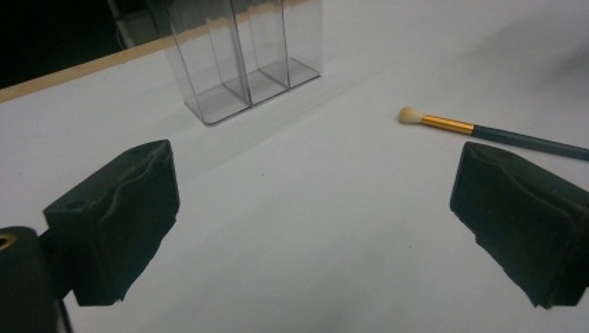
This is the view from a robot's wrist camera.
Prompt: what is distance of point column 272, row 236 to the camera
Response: 171 mm

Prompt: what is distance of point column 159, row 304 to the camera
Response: 147 mm

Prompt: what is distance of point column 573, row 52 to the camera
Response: 298 mm

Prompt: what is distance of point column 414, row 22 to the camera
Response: 383 mm

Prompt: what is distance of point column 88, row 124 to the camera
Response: 271 mm

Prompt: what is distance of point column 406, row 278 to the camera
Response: 148 mm

